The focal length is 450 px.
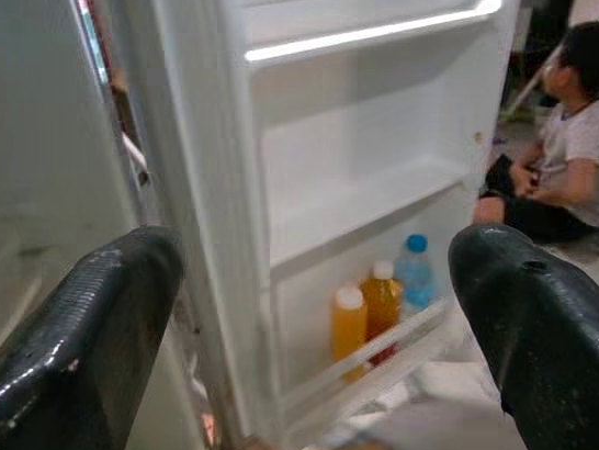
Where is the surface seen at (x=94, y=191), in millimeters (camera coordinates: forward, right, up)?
(403, -188, 31)

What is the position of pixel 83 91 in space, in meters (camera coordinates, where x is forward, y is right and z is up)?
(0.355, -0.175, 0.108)

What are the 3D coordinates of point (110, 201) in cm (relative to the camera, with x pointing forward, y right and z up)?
(41.1, -17.8, 2.2)

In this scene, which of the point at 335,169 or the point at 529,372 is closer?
the point at 529,372

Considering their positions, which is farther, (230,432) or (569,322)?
(230,432)

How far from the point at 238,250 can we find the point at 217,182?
0.278 feet

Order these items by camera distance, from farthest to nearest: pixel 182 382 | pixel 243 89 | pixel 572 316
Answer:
1. pixel 182 382
2. pixel 243 89
3. pixel 572 316

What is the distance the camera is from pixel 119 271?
0.235 feet

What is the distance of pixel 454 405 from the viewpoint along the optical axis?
973 millimetres

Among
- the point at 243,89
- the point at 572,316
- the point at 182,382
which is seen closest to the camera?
the point at 572,316

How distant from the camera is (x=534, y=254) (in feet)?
0.265

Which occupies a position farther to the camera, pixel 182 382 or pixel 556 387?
pixel 182 382

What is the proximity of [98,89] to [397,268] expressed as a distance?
19.77 inches

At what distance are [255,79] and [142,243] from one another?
1.361 ft

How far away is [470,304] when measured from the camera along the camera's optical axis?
0.312ft

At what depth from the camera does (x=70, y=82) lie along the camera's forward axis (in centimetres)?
34.9

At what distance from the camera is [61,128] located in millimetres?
367

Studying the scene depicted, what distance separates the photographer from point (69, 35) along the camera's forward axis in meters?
0.332

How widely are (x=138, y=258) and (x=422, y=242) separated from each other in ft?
2.082

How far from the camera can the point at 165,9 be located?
36.2 cm

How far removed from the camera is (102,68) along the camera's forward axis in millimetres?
353

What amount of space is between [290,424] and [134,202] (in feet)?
1.444

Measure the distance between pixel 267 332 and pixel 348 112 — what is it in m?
0.291
